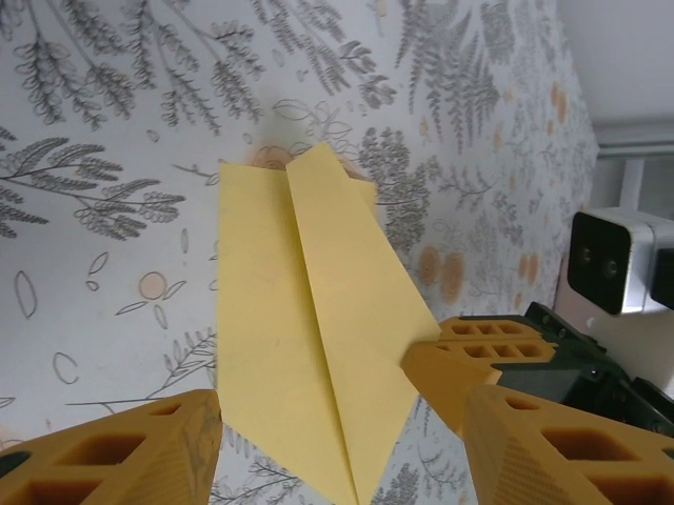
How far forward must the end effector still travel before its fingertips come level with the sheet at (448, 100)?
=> 22.8 cm
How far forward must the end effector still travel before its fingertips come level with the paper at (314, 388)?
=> 8.8 cm
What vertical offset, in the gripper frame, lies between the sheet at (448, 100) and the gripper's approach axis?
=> up 4.5 cm
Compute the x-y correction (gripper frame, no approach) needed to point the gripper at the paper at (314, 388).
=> left 1.2 cm and down 7.8 cm
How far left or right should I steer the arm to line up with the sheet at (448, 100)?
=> right 7.4 cm
